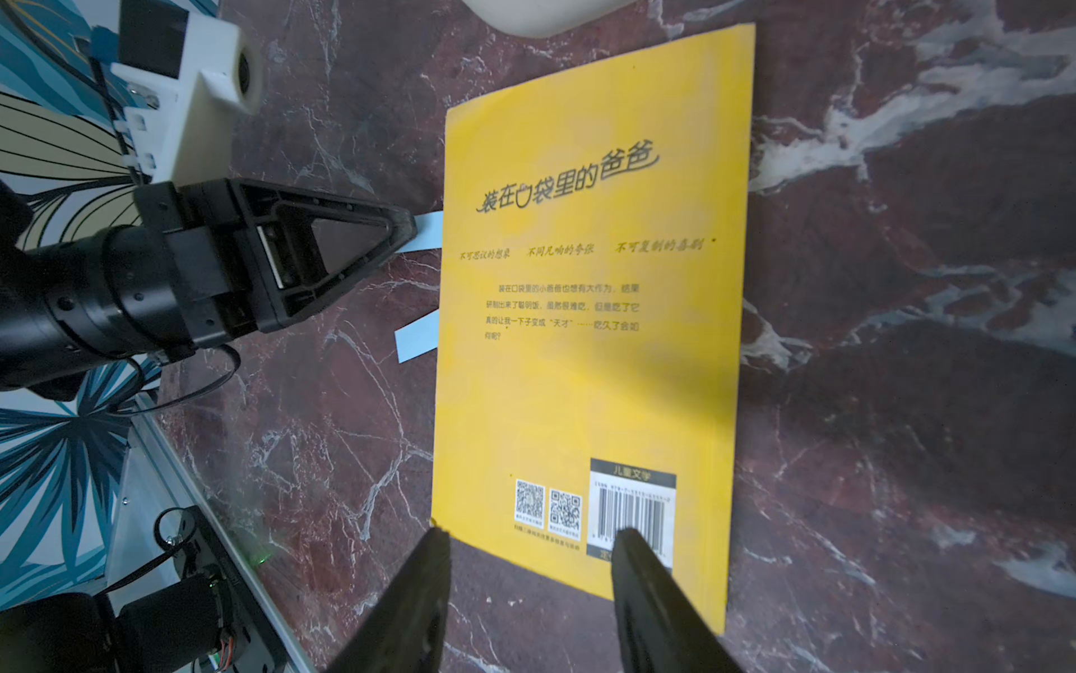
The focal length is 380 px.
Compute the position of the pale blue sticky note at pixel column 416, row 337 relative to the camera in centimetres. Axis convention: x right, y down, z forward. (-7.1, 0.4, 24.0)
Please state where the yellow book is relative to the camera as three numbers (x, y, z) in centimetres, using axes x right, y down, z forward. (2.9, -6.7, 16.1)
